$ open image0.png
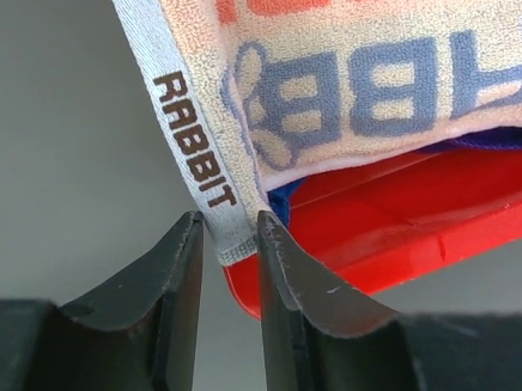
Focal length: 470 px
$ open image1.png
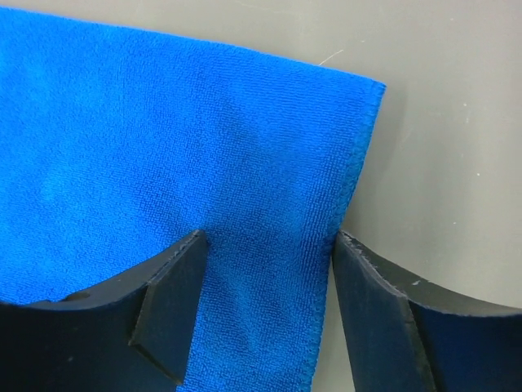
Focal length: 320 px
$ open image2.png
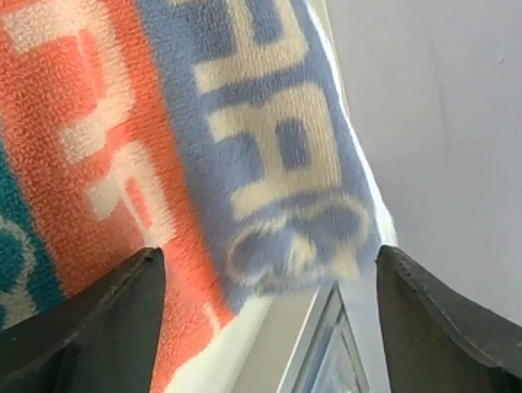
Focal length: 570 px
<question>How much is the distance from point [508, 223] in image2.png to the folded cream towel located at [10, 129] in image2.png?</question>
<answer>About 13 inches.</answer>
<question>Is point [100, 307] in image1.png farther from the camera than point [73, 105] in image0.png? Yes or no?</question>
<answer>No.</answer>
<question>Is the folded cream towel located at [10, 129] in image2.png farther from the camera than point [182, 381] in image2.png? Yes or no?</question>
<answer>No.</answer>
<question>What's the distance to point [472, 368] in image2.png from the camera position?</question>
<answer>About 3 inches.</answer>
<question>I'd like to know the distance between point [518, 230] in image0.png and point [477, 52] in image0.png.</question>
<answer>About 3 inches.</answer>
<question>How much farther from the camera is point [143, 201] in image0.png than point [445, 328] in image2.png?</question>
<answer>5 inches.</answer>
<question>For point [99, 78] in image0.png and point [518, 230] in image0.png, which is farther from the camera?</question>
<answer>Point [99, 78] in image0.png.</answer>
